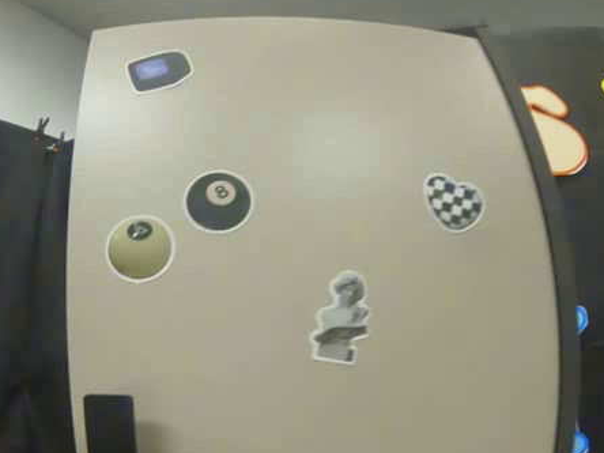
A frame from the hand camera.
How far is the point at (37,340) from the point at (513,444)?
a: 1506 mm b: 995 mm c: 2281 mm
b
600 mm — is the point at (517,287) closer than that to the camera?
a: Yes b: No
a
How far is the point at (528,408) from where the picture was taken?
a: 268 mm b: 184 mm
a
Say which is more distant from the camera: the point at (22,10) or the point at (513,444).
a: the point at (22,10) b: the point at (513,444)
a
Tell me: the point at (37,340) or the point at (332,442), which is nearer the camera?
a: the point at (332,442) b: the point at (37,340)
a
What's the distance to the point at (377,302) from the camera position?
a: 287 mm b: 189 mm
a
